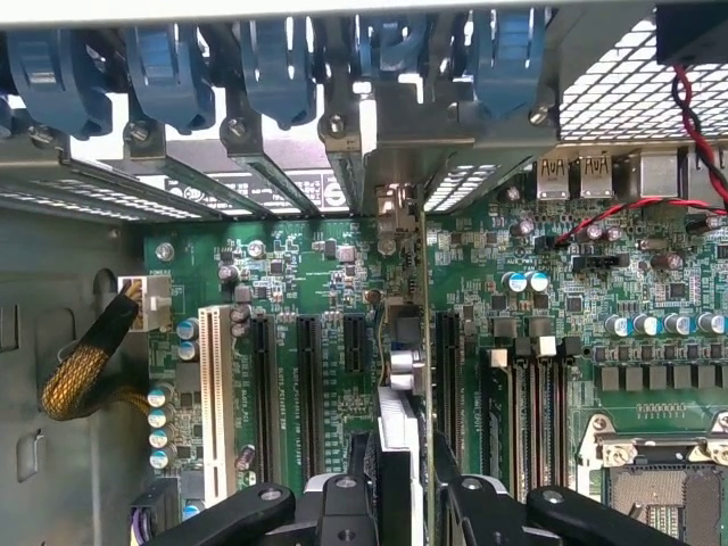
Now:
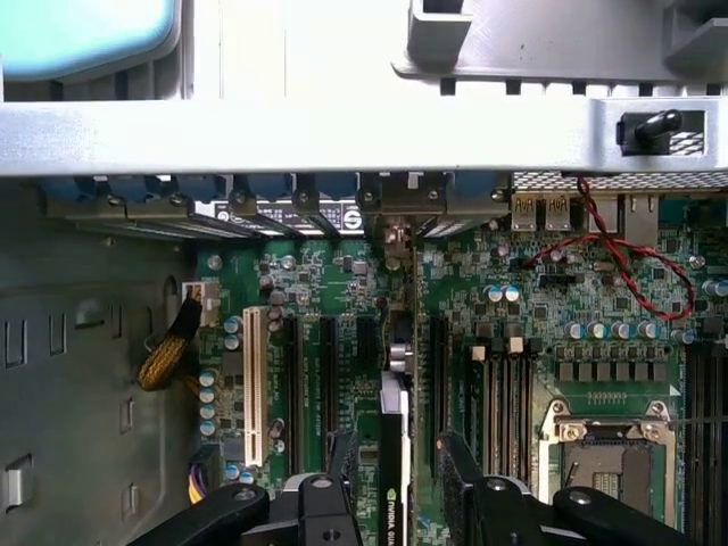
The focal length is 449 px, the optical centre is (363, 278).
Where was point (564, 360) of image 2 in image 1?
[606, 363]
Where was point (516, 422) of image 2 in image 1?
[548, 443]
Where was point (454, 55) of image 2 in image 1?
out of view
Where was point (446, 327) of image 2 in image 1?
[456, 325]
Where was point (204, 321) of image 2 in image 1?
[147, 325]
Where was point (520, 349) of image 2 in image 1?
[552, 352]
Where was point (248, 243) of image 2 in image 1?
[207, 227]
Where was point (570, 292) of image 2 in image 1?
[611, 278]
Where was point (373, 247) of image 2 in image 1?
[362, 227]
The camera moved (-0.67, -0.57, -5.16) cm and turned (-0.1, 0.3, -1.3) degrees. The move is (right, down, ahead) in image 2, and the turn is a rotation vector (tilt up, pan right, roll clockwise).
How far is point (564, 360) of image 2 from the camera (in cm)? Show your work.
In image 1: (606, 363)
Lens distortion: small
Corrected for the turn = (606, 363) rotated by (0.1, -0.3, 1.3) degrees = (601, 367)
Disparity in x = 601 - 564 = 37 px
Pixels from centre = 601 - 363 = 238 px
Depth = (focal length * move right - pixels from centre * move ahead) / disparity = (449 * (-0.67) - 238 * (-5.16)) / 37 = (-300.83 - (-1228.08)) / 37 = 927.25 / 37 = 25.1 cm
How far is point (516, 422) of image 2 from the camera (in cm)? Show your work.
In image 1: (548, 443)
Lens distortion: small
Corrected for the turn = (548, 443) rotated by (0.1, -0.3, 1.3) degrees = (541, 446)
Disparity in x = 541 - 516 = 25 px
Pixels from centre = 541 - 363 = 178 px
Depth = (focal length * move right - pixels from centre * move ahead) / disparity = (449 * (-0.67) - 178 * (-5.16)) / 25 = (-300.83 - (-918.48)) / 25 = 617.65 / 25 = 24.7 cm
